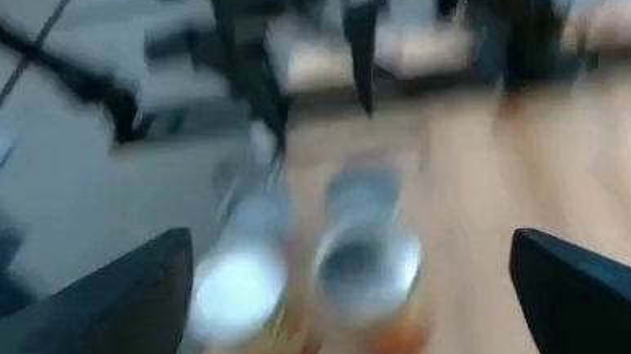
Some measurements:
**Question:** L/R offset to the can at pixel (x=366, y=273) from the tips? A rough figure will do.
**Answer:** 0.03 m right

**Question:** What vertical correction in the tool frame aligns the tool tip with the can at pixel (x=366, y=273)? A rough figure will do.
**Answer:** 0.13 m down

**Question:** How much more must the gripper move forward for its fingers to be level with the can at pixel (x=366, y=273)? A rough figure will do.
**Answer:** 0.19 m

